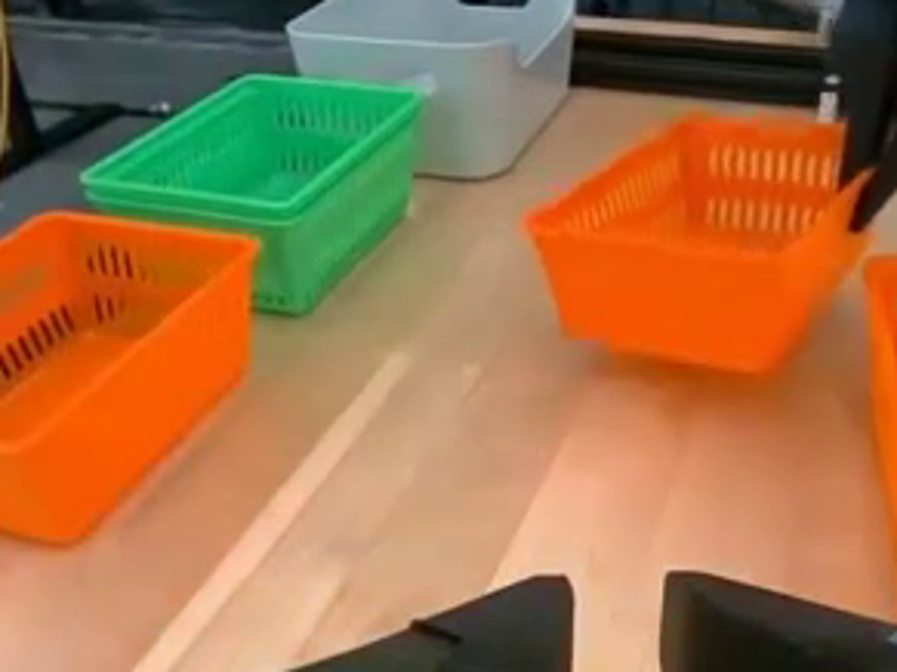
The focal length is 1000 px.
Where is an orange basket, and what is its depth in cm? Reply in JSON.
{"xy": [1, 402], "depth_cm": 43.6}
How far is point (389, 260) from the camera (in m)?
0.551
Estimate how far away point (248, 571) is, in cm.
36.7
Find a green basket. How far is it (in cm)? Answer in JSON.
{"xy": [282, 161], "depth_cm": 59.0}
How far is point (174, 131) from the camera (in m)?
0.520
